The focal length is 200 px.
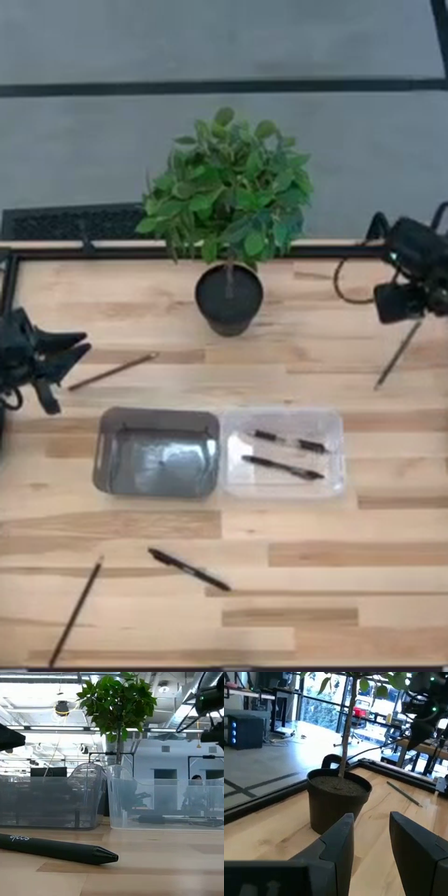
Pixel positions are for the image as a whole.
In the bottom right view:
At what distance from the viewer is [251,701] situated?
3.600 meters

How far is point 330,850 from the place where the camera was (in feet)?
0.211

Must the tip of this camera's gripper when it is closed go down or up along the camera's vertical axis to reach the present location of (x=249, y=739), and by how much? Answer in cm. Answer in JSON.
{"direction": "up", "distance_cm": 74.9}

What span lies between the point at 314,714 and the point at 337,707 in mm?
615

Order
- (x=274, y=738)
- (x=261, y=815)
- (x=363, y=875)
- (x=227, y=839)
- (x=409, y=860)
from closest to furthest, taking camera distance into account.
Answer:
(x=409, y=860) → (x=363, y=875) → (x=227, y=839) → (x=261, y=815) → (x=274, y=738)

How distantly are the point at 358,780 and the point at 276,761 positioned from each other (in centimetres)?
295.3

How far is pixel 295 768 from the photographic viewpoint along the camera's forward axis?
10.108ft

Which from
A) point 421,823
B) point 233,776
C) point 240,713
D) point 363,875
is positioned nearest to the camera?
point 363,875

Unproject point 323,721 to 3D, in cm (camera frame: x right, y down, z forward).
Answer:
(-30.6, -154.3, 503.6)

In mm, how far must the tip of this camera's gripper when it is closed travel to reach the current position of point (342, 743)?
258

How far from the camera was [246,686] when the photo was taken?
3.580 metres

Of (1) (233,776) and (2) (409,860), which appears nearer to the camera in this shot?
(2) (409,860)

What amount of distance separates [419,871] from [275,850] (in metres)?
0.294

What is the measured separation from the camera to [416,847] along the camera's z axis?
69 mm

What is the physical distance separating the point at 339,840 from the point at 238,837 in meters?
0.316

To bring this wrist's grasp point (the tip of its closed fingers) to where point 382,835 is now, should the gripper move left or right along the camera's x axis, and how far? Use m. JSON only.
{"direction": "right", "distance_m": 0.077}

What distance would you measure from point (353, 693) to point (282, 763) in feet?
9.675

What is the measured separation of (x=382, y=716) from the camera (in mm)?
3762

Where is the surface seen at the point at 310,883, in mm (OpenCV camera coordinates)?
(-5, 18, 36)

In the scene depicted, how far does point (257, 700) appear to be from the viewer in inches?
142.05

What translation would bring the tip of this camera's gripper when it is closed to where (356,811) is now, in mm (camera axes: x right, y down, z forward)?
(17, 27, 244)

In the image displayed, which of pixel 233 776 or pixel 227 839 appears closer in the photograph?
pixel 227 839

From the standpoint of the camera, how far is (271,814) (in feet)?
1.342

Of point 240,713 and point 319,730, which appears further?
point 319,730

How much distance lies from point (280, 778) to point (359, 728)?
2.239 metres

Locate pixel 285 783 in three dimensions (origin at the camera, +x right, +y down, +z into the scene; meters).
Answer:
(-0.616, -0.010, 2.532)

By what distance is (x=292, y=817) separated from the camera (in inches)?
16.23
